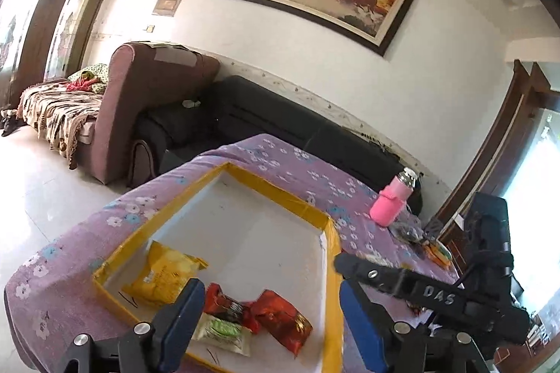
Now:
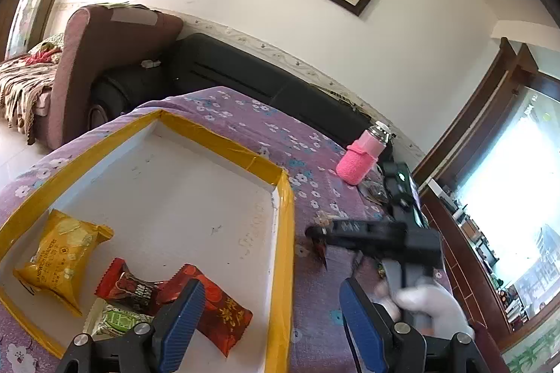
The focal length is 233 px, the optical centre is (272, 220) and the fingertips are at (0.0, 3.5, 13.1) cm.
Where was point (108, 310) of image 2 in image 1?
[212, 320]
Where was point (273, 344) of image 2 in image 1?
[328, 350]
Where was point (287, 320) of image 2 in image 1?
[339, 333]
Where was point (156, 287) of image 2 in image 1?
[246, 305]
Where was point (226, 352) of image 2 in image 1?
[296, 353]
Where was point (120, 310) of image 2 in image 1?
[222, 320]
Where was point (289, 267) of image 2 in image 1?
[337, 294]
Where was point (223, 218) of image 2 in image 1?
[285, 256]
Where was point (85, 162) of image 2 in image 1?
[176, 205]
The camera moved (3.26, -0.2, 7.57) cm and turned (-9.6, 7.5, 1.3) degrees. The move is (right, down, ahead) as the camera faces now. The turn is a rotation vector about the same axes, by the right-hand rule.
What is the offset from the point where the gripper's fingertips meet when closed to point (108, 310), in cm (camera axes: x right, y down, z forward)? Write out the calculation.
Same point in image 1: (212, 320)
Lens distortion: too large to triangulate
Depth ≈ 11.8 cm
Right of the camera ≈ -10.9 cm
Down from the camera ≈ 6.0 cm
From the fingertips = (right, down, depth) − fingertips = (-10.9, 6.0, 11.8) − (0.0, 3.5, 13.1) = (-10.9, 2.5, -1.3) cm
Between the fingers? no
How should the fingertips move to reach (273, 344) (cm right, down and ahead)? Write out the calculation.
Same point in image 1: (328, 350)
Lens distortion: too large to triangulate
Depth ≈ 16.6 cm
Right of the camera ≈ 0.1 cm
Down from the camera ≈ 9.8 cm
From the fingertips = (right, down, depth) − fingertips = (0.1, 9.8, 16.6) − (0.0, 3.5, 13.1) = (0.1, 6.3, 3.5) cm
Between the fingers? no
